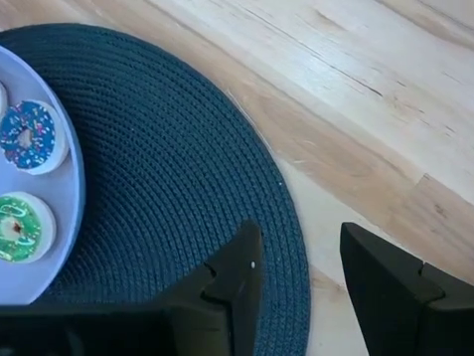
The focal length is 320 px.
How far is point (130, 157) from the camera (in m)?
0.217
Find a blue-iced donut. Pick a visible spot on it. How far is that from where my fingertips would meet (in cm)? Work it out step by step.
Where the fingertips would meet: pixel (301, 233), depth ≈ 10.9 cm
Blue-iced donut: pixel (33, 138), depth ≈ 20.2 cm
Ahead = object depth - fingertip depth = 20.2 - 10.9 = 9.3 cm
Right of the fingertips ≈ -16.0 cm
Down from the fingertips ≈ -4.4 cm
Straight-line distance = sqrt(ahead^2 + right^2 + down^2) = sqrt(9.3^2 + (-16.0)^2 + (-4.4)^2) = 19.0 cm
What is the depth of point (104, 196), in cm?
22.1
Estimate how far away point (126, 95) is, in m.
0.217
